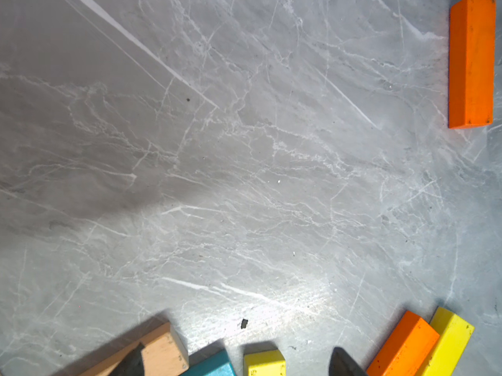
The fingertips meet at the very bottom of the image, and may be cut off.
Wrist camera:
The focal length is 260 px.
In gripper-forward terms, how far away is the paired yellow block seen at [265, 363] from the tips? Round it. 6 cm.
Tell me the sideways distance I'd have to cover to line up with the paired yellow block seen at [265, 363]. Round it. 2 cm right.
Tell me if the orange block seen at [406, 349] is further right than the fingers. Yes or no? Yes.
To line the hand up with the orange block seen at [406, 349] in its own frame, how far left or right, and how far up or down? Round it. 14 cm right / 10 cm down.
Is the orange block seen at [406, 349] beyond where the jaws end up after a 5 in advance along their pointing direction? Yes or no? No.
